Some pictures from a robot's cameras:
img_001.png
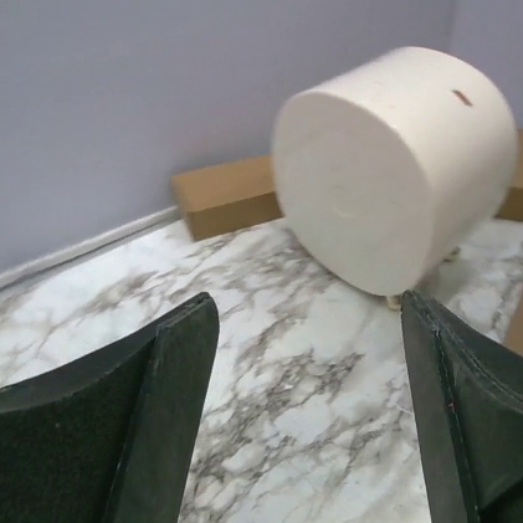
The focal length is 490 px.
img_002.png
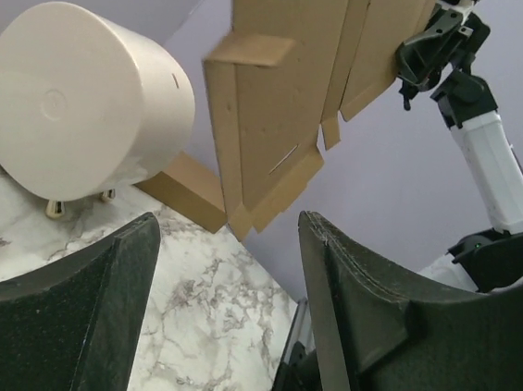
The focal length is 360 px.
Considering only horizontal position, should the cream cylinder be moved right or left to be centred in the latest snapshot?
Right.
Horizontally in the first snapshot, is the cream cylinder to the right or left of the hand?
Right.
